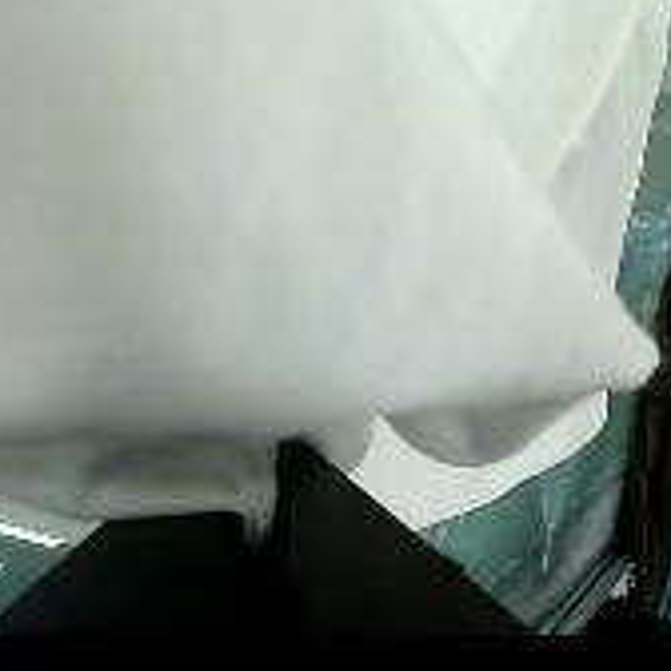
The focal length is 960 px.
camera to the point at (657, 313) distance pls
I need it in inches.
The point at (657, 313) is at a depth of 23.9 in.

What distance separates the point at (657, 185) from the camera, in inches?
The point at (657, 185) sits 21.1 in from the camera.

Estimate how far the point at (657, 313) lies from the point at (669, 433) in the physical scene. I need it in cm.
In the real scene, the point at (669, 433) and the point at (657, 313) are separated by 9.5 cm, point to point.

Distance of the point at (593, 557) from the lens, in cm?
The point at (593, 557) is at a depth of 61.9 cm.

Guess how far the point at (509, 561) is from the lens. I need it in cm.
The camera sees the point at (509, 561) at a depth of 48.5 cm.

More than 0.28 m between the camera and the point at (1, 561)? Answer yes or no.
no

